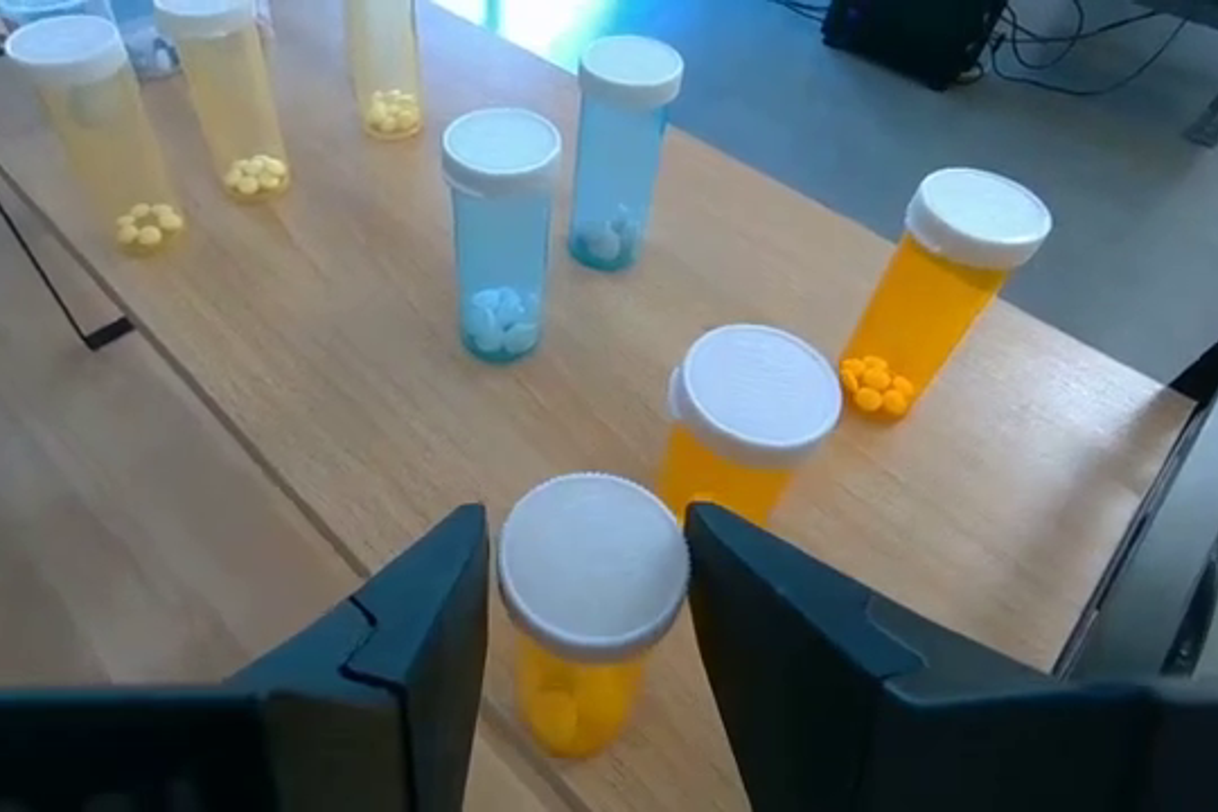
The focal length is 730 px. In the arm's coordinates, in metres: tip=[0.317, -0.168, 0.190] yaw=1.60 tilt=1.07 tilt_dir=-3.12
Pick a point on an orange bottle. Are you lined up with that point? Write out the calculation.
Orange bottle: at (583, 610)
Where the gripper would land if it went straight down: (601, 531)
Gap right in the image ≈ -0.004 m
Gap up in the image ≈ -0.016 m
Image right, in the arm's axes = (cos(yaw), sin(yaw)) = (cos(1.60), sin(1.60)) = (-0.029, 1.000)
Image up, in the arm's axes = (-sin(yaw), cos(yaw)) = (-1.000, -0.029)
Move = gap right · image right + gap up · image up = -0.004 · (-0.029, 1.000) + (-0.016) · (-1.000, -0.029) = (0.016, -0.004) m
Target = tip + move = (0.317, -0.168) + (0.016, -0.004) = (0.333, -0.172) m
Distance to move = √(0.016² + (-0.004)²) = 0.016 m
Lined up (within 0.02 m)? 0.016 < 0.02, so yes
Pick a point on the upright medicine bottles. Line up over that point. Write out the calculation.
Upright medicine bottles: at (510, 226)
Where the gripper would land if it went straight down: (601, 531)
Gap right in the image ≈ -0.015 m
Gap up in the image ≈ 0.082 m
Image right, in the arm's axes = (cos(yaw), sin(yaw)) = (cos(1.60), sin(1.60)) = (-0.029, 1.000)
Image up, in the arm's axes = (-sin(yaw), cos(yaw)) = (-1.000, -0.029)
Move = gap right · image right + gap up · image up = -0.015 · (-0.029, 1.000) + 0.082 · (-1.000, -0.029) = (-0.082, -0.017) m
Target = tip + move = (0.317, -0.168) + (-0.082, -0.017) = (0.235, -0.185) m
Distance to move = √((-0.082)² + (-0.017)²) = 0.084 m
Lined up before moving (within 0.02 m)? 0.084 ≥ 0.02, so no
